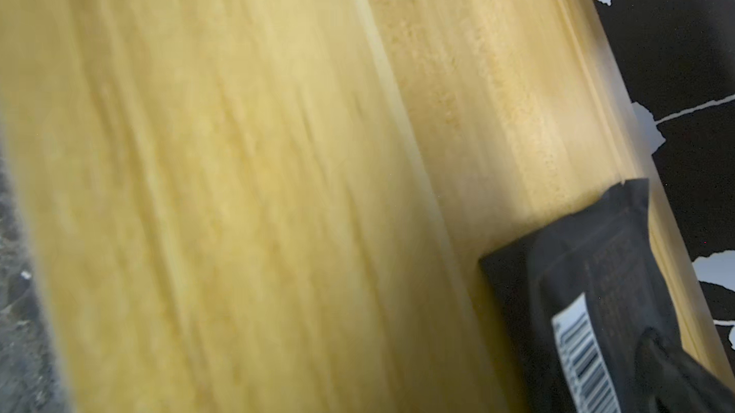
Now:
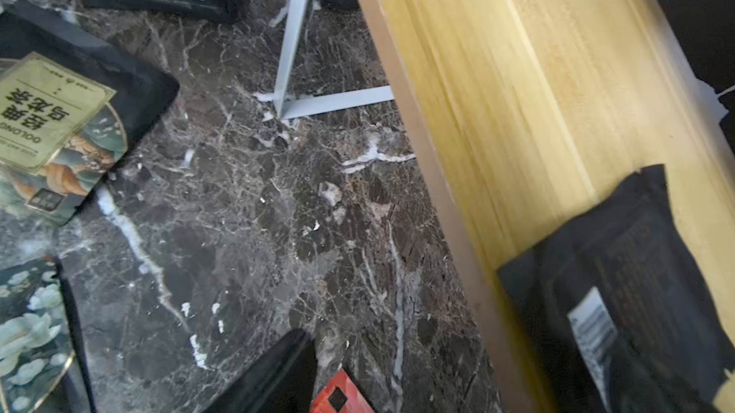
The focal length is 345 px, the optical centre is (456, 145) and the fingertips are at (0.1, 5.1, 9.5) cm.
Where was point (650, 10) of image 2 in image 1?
[592, 37]
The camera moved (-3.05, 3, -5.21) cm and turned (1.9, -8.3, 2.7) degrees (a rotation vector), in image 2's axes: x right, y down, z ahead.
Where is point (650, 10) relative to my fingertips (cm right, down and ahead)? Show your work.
Same point in image 1: (592, 37)
Lens distortion: small, but non-square pixels can throw off triangulation
Depth by eye ~ 20.8 cm
Right of the camera ~ 11.7 cm
Down from the camera ~ -7.6 cm
From the fingertips = (right, down, depth) - fingertips = (11.7, -7.6, 20.8) - (0.1, 5.1, 9.5) = (11.6, -12.7, 11.3) cm
Between the fingers? no
